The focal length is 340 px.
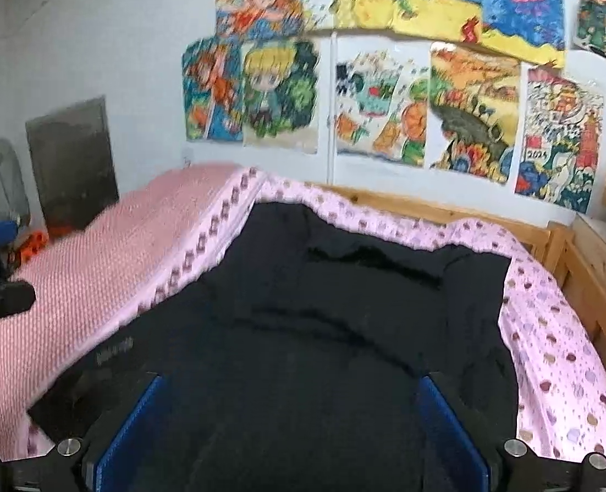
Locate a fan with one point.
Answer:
[0,182]

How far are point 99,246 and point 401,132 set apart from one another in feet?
2.68

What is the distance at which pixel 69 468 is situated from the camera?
5.2 cm

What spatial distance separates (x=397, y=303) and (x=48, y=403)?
48.3 centimetres

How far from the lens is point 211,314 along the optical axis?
1.516ft

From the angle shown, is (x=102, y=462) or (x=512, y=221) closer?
(x=102, y=462)

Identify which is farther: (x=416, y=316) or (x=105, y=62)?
(x=105, y=62)

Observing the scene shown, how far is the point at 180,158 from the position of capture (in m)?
1.24

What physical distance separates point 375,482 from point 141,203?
0.68 meters

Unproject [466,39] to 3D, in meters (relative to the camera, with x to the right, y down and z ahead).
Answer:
(0.439, -0.569, 0.714)

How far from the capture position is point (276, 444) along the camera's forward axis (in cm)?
28.0

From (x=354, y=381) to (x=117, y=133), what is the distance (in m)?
1.47

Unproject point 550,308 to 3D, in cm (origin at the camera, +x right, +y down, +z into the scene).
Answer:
(43.3, 9.4, 47.1)

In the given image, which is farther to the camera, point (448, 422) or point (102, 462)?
point (448, 422)

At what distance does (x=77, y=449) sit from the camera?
59mm

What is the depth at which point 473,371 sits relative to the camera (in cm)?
36.8

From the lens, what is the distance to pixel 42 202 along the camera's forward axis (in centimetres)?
182.2

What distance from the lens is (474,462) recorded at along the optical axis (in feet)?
0.20
